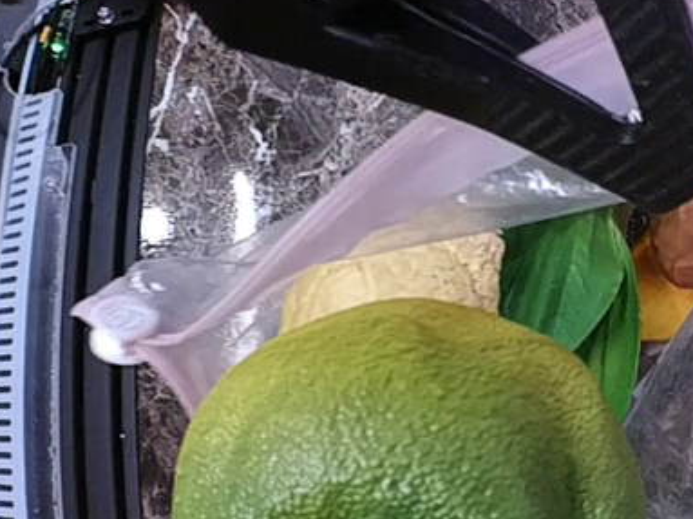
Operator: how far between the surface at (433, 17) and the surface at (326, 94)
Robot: Around 30.5 cm, point to point.
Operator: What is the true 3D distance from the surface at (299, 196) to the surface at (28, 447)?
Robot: They're about 24.3 cm apart.
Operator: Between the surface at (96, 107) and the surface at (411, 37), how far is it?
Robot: roughly 39.8 cm
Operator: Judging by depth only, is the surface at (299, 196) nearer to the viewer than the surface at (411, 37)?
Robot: No.
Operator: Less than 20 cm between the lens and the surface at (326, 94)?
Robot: No.
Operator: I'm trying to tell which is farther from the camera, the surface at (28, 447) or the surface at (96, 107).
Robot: Probably the surface at (96, 107).
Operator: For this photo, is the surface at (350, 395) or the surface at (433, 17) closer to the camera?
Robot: The surface at (350, 395), I think.
